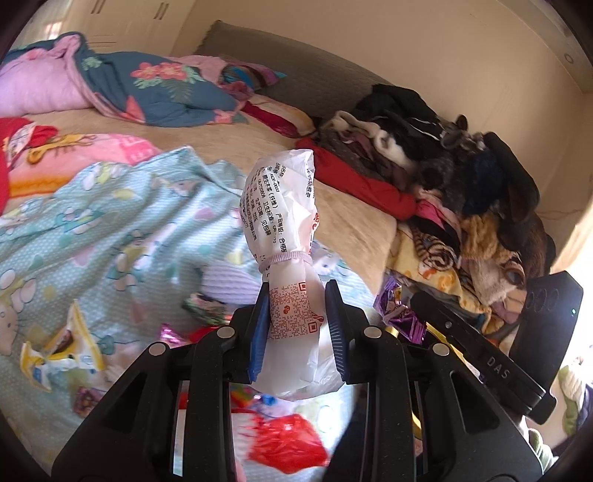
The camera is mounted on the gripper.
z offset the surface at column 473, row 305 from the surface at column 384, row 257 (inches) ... 6
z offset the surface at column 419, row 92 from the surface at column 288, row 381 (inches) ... 44
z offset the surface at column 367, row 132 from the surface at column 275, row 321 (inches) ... 30
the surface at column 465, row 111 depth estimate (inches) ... 44
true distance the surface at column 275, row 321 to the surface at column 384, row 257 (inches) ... 23
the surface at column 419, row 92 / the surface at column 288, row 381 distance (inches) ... 71
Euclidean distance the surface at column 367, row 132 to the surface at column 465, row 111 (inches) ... 42
